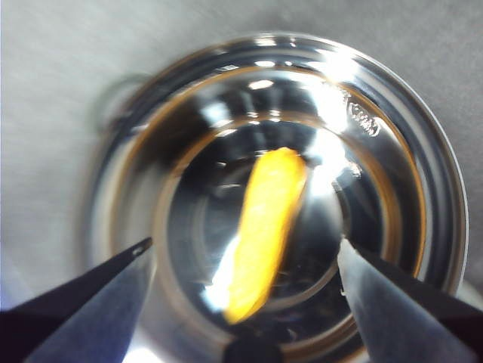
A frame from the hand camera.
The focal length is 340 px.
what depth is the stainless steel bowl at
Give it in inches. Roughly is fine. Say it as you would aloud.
eleven inches
